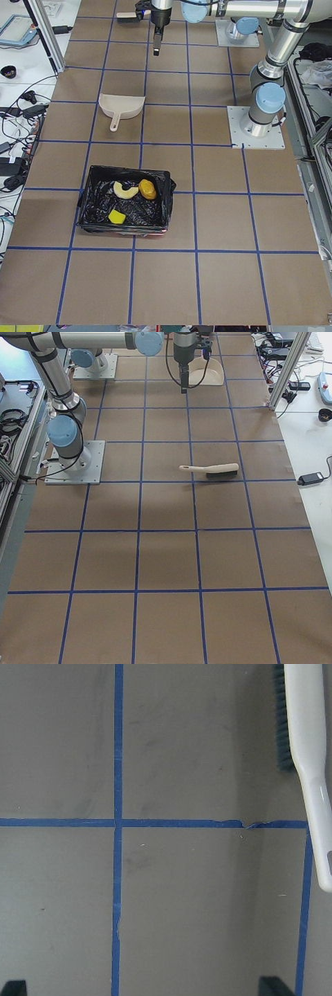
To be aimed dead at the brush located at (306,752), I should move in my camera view up.
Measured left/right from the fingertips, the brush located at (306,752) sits 19.5 centimetres to the right.
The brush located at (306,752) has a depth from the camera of 40.5 centimetres.
